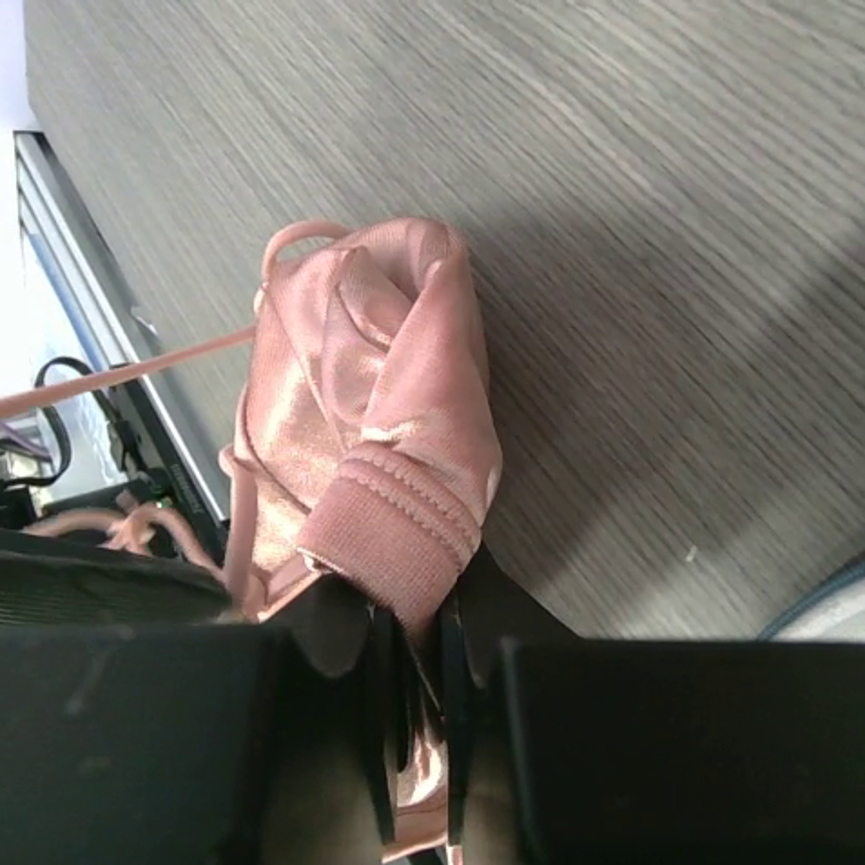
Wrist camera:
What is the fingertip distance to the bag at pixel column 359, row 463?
2 inches.

